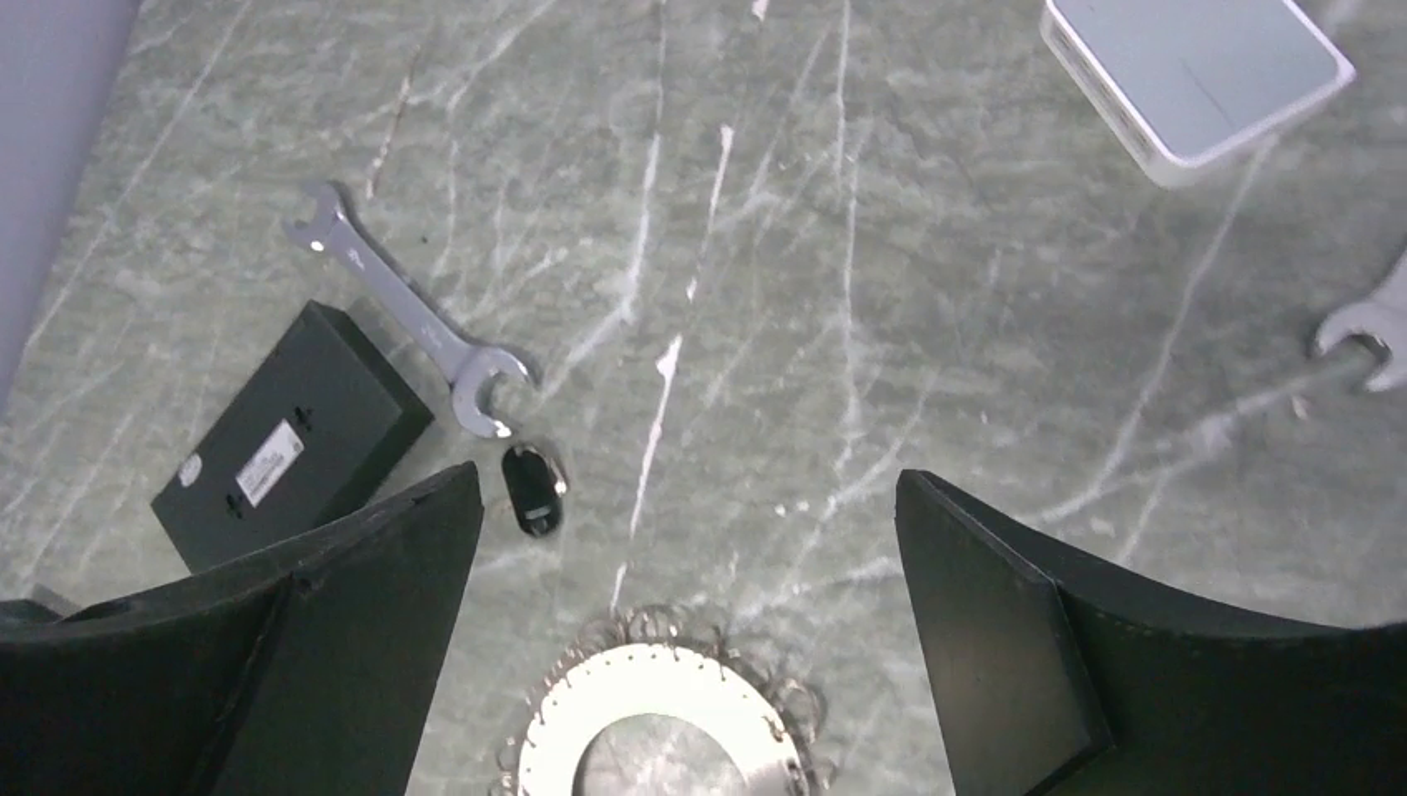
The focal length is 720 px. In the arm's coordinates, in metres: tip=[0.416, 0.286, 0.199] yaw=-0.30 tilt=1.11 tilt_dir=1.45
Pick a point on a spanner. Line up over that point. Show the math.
Spanner: pixel (472, 364)
Where the gripper would land: (843, 518)
Offset right in the image: about -0.193 m
Offset up in the image: about 0.083 m
Image right, in the arm's axes = (cos(yaw), sin(yaw)) = (cos(-0.30), sin(-0.30)) = (0.955, -0.296)
Image up, in the arm's axes = (-sin(yaw), cos(yaw)) = (0.296, 0.955)
Move = offset right * image right + offset up * image up = -0.193 * (0.955, -0.296) + 0.083 * (0.296, 0.955) = (-0.160, 0.136) m
Target = tip + move = (0.416, 0.286) + (-0.160, 0.136) = (0.256, 0.422) m
Distance to move = sqrt((-0.160)^2 + 0.136^2) = 0.210 m
Lined up before the move (within 0.02 m)? 0.210 >= 0.02, so no
